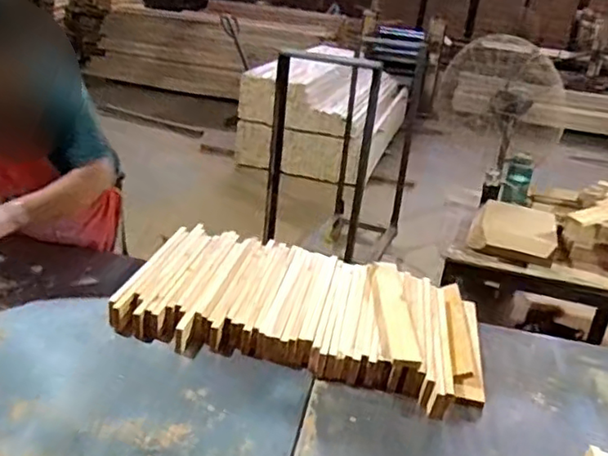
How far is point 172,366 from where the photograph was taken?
4.437ft

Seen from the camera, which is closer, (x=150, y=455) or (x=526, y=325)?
(x=150, y=455)

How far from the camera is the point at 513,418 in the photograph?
4.334 ft

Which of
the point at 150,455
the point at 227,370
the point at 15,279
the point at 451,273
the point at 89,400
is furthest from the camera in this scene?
the point at 451,273

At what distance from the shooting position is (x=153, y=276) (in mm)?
1579

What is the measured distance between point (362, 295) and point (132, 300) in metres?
0.600

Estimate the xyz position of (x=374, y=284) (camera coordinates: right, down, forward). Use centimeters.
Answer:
(19.9, 16.0, 168.9)

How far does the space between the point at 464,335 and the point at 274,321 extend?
0.504m

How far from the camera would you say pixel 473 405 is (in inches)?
52.75

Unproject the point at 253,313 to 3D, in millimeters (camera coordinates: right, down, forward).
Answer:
(-124, 210, 1475)

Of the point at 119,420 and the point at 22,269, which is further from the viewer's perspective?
the point at 22,269

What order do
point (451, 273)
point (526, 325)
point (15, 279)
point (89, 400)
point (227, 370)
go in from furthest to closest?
point (526, 325), point (451, 273), point (15, 279), point (227, 370), point (89, 400)

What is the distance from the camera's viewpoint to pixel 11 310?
1.474 meters

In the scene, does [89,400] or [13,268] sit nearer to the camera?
[89,400]

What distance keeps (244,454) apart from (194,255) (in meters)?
0.721

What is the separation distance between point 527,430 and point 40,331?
1.118 m

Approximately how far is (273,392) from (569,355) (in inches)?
33.07

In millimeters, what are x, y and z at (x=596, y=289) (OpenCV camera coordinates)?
(1021, 216, 2095)

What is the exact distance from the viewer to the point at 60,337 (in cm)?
138.5

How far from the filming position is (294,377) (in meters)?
1.358

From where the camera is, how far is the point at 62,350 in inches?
52.98

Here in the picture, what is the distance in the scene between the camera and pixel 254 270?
168.1 cm

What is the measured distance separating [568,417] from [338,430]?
0.541 m
